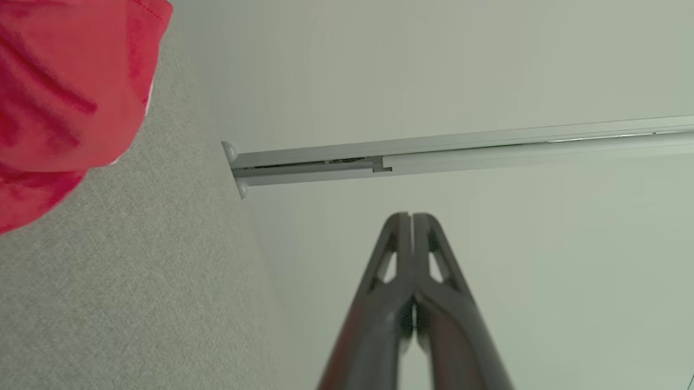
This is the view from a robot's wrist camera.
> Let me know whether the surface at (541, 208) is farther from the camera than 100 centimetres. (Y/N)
N
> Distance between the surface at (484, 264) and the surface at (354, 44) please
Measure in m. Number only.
0.496
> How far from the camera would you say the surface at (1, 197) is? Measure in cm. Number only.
16.7
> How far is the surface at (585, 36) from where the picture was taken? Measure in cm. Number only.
59.5
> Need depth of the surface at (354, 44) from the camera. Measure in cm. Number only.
64.8
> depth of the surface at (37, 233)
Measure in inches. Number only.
7.6
